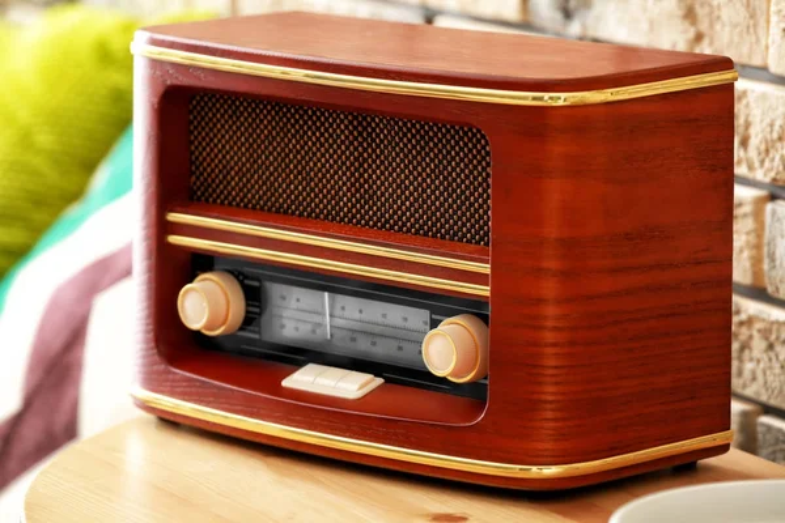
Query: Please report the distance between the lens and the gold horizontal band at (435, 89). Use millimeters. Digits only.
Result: 966
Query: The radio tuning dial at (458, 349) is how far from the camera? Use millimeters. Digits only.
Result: 993
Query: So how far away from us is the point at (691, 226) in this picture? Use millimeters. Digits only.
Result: 997
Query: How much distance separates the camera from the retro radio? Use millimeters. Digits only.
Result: 1005
